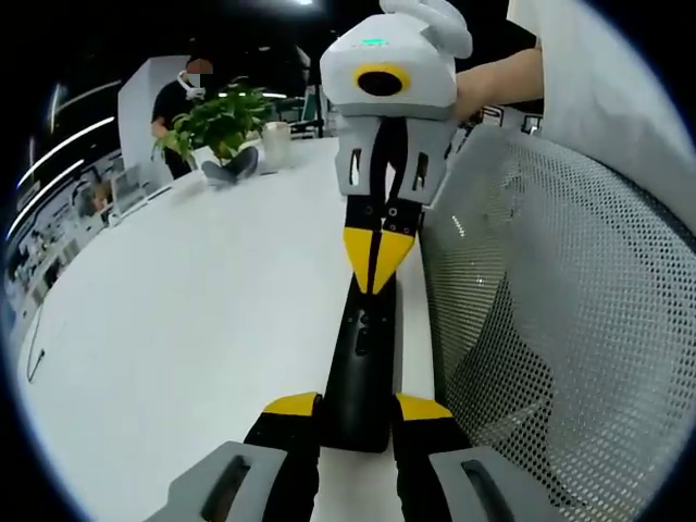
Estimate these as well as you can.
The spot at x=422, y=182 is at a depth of 138 millimeters.
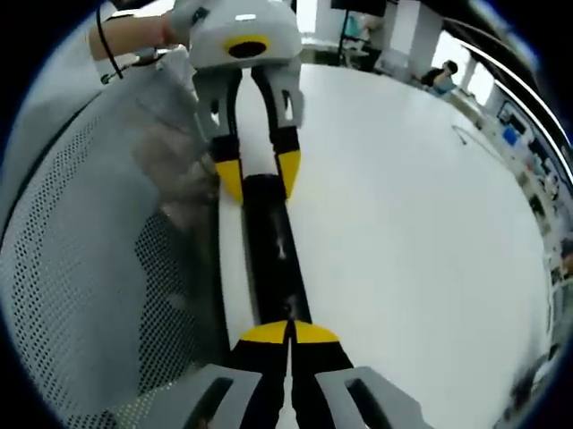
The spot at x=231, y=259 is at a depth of 157 millimeters.
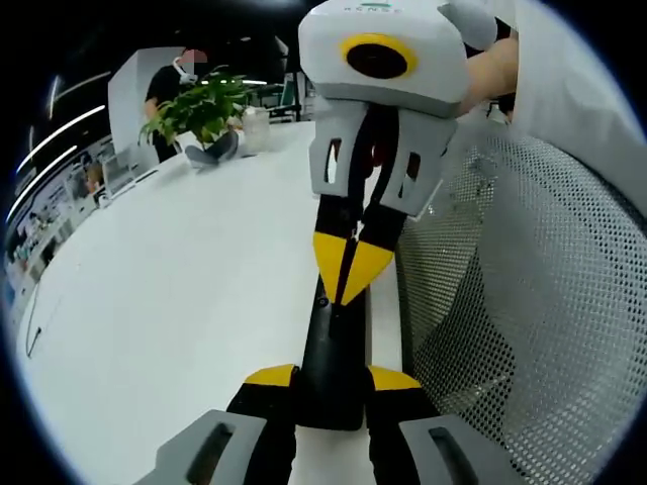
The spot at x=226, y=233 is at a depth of 245 millimeters.
